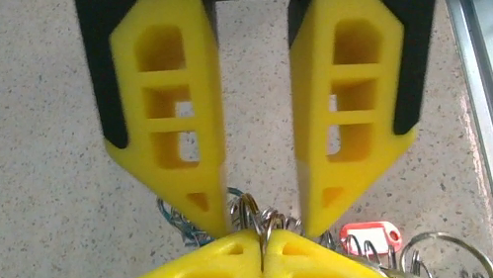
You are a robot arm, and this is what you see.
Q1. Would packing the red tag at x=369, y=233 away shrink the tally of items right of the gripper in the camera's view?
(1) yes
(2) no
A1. (1)

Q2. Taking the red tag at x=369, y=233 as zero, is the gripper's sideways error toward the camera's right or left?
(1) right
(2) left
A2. (2)

